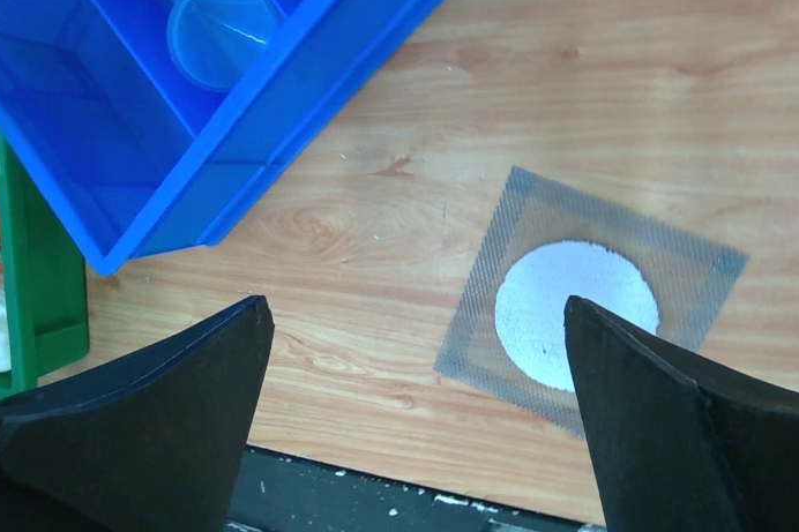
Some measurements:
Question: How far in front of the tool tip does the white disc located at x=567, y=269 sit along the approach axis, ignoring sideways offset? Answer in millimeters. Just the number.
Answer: 82

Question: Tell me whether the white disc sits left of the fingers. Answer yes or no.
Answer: no

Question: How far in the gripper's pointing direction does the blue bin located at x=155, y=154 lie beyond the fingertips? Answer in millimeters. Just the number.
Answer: 196

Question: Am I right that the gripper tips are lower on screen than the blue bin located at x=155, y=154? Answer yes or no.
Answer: yes

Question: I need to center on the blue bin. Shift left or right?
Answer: left

